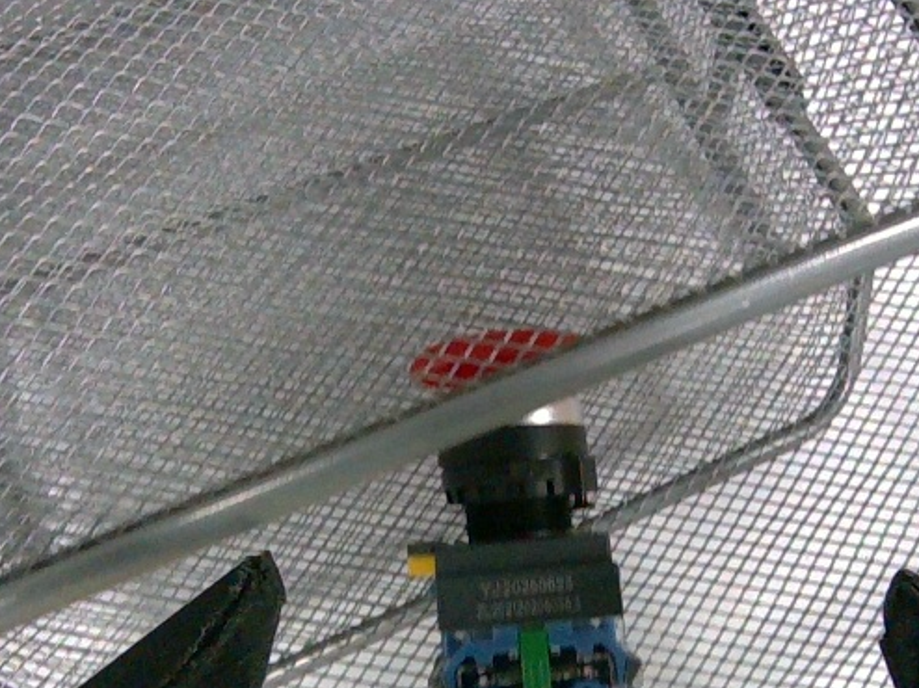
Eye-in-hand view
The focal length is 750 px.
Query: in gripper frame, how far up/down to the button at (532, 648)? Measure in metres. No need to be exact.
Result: Down 0.03 m.
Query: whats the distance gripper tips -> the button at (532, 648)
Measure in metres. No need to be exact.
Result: About 0.03 m.
